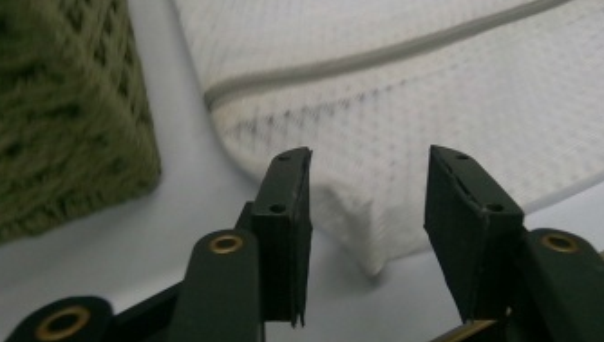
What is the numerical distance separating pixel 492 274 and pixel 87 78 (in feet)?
0.340

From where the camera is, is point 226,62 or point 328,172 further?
point 226,62

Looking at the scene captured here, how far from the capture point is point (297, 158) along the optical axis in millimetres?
96

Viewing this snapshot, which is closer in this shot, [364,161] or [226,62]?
[364,161]

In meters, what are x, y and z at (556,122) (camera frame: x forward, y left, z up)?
(0.146, -0.100, 0.019)

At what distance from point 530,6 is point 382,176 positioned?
128mm

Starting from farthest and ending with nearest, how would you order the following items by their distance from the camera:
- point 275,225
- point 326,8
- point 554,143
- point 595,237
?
point 326,8
point 554,143
point 595,237
point 275,225

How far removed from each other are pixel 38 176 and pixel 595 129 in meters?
0.192

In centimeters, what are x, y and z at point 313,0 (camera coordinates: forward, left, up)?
(19.9, -0.6, 8.8)

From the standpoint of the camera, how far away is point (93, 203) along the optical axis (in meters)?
0.135

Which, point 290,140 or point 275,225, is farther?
point 290,140

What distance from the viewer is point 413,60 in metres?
0.169

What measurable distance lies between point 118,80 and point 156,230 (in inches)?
2.01

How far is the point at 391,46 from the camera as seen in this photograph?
176 mm

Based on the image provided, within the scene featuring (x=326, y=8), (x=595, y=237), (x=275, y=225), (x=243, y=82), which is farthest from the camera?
(x=326, y=8)

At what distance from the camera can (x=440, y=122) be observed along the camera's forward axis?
0.150 meters

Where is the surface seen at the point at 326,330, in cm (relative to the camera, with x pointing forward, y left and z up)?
(11.4, -0.7, -4.6)

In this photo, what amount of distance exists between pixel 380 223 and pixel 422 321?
0.032 meters

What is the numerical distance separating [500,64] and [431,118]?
46mm

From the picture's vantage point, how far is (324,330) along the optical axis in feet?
0.376

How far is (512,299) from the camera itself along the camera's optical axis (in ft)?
0.232

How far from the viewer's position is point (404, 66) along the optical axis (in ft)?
0.551

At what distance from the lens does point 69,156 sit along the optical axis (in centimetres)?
11.8
